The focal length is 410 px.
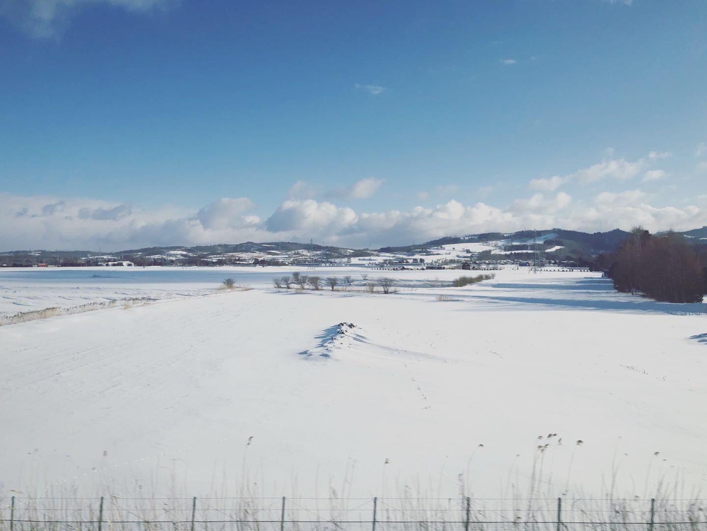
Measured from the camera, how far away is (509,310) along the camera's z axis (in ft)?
122

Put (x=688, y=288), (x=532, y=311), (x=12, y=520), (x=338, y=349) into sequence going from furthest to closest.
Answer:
(x=688, y=288) > (x=532, y=311) > (x=338, y=349) > (x=12, y=520)

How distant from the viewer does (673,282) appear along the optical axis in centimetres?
4562

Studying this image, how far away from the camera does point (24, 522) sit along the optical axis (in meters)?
5.29

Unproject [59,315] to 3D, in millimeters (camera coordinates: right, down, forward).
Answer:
(-19837, 3392, 27938)

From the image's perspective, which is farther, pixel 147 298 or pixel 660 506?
pixel 147 298

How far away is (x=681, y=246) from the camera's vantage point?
4672 centimetres

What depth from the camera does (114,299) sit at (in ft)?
151

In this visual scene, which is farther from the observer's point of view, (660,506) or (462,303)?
(462,303)

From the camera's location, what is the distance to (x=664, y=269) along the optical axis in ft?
153

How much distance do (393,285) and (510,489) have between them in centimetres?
6622

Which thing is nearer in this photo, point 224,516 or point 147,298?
point 224,516

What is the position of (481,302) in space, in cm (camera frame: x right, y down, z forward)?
(1423, 411, 4594)

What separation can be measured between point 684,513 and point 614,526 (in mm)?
1385

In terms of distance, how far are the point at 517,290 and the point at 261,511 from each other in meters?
63.2

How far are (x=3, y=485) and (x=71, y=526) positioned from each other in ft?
7.35

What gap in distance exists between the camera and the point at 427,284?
77875 mm

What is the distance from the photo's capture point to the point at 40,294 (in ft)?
160

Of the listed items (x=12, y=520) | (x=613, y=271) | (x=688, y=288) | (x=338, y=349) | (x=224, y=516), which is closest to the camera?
(x=12, y=520)

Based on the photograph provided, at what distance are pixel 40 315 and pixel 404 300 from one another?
3492 centimetres

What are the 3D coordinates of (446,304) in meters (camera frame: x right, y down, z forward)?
(9.85, 4.15, 44.12)

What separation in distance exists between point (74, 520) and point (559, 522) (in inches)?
233

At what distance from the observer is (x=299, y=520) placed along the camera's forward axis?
216 inches
